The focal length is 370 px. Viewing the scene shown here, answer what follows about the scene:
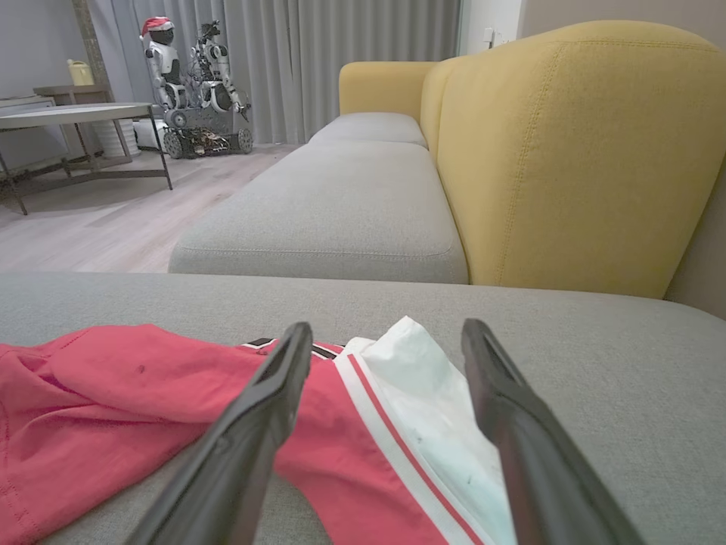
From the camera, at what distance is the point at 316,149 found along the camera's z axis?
136.5 centimetres

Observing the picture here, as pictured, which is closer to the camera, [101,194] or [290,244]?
[290,244]

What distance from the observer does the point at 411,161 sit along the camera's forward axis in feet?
4.029

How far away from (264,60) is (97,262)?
2825 millimetres

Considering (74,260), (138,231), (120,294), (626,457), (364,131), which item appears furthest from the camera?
(364,131)

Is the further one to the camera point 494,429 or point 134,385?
point 134,385

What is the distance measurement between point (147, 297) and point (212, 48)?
11.168 feet

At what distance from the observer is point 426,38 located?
335.2 cm

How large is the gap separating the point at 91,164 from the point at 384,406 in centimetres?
317.8

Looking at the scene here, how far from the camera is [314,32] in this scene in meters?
3.415

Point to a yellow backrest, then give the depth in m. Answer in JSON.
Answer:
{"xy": [578, 152], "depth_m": 0.497}

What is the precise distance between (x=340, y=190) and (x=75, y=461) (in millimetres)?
730

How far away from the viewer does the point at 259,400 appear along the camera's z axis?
3.14 inches

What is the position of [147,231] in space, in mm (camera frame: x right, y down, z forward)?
(-956, -181, 1709)

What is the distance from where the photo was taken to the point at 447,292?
0.456 metres

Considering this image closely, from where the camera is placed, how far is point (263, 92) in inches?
143.75

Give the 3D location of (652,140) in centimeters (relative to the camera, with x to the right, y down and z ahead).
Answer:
(38.0, -17.5, 47.6)

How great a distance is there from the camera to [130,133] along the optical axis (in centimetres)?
322.0
